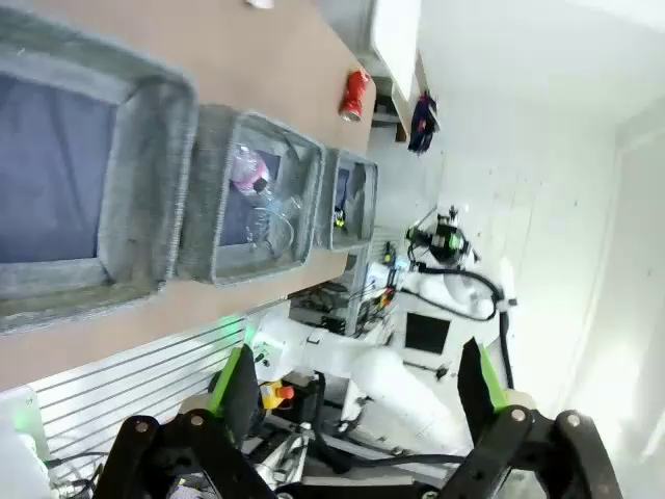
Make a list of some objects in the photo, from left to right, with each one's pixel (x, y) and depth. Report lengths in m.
- gray fabric storage bin: [97, 135], 0.309 m
- gray fabric storage bin: [210, 210], 0.414 m
- red soda can: [350, 109], 0.854 m
- gray fabric storage bin: [361, 175], 0.984 m

